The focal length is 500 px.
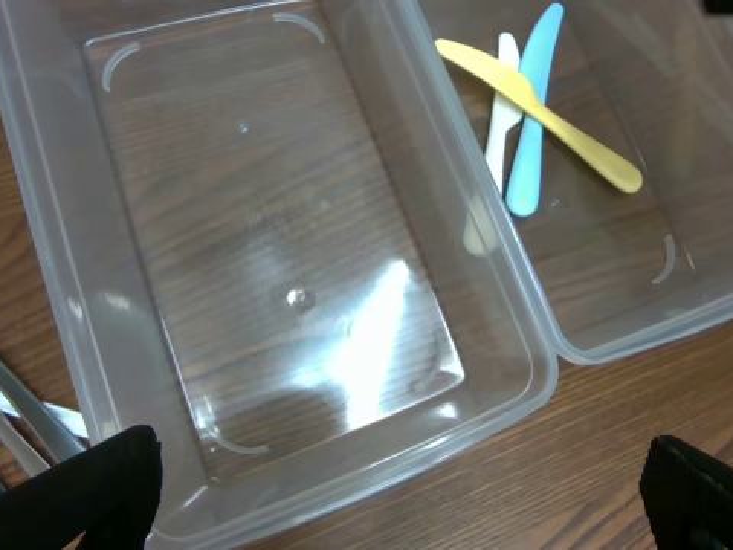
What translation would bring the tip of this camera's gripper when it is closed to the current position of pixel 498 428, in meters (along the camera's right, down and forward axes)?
(0.049, 0.030, 0.109)

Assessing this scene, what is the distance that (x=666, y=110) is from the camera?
1.063 feet

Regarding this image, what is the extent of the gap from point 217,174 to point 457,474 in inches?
9.34

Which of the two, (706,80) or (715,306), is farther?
(706,80)

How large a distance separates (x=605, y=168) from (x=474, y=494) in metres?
0.233

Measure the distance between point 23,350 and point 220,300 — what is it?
108 mm

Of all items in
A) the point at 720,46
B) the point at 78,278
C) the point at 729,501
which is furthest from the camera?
the point at 720,46

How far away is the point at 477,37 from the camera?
1.186 feet

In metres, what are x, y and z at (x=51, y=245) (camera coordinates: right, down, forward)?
(-0.125, -0.012, 0.207)

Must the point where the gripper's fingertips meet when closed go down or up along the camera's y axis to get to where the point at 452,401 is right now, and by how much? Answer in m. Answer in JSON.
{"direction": "down", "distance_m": 0.042}

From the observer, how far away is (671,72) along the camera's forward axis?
1.020 feet

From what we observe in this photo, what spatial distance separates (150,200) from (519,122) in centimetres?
25.2

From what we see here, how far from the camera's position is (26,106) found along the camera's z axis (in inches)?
8.79

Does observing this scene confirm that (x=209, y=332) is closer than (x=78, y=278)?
No

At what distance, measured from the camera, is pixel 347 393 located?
29.8 centimetres

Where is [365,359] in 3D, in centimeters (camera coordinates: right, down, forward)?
(0.0, 5.2, 30.3)

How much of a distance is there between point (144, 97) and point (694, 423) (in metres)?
0.419

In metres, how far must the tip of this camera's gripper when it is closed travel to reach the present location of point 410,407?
0.210

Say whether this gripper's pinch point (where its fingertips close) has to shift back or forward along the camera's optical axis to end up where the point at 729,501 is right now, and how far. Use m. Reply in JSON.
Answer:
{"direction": "back", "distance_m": 0.029}

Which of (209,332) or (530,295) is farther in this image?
(209,332)

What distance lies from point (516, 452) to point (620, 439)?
0.071m

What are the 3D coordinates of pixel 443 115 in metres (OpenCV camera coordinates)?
(0.037, -0.076, 0.235)

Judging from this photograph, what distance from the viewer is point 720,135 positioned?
0.289 m

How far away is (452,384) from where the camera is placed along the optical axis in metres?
0.303

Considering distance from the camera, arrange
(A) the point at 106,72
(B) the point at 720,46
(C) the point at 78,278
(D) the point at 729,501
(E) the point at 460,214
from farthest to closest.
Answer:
(A) the point at 106,72, (B) the point at 720,46, (E) the point at 460,214, (C) the point at 78,278, (D) the point at 729,501

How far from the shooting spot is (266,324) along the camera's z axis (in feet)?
0.995

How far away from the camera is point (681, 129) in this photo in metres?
0.316
